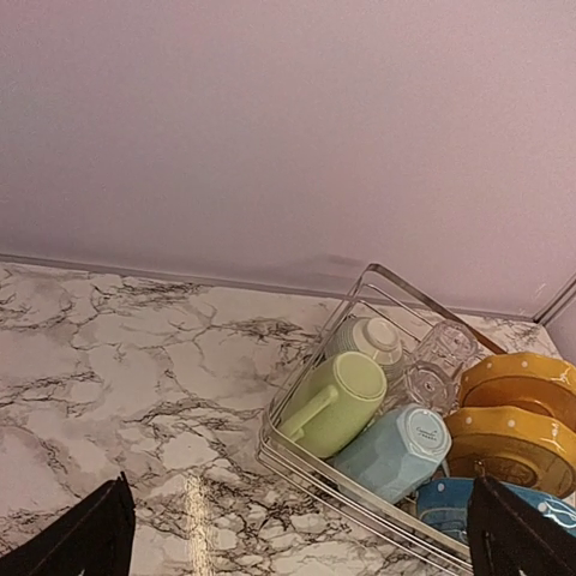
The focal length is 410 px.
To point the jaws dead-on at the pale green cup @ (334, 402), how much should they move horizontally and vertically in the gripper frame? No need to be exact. 3 centimetres to the right, 15 centimetres down
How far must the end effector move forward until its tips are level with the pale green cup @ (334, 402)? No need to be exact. 22 centimetres
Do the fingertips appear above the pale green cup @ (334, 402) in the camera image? no
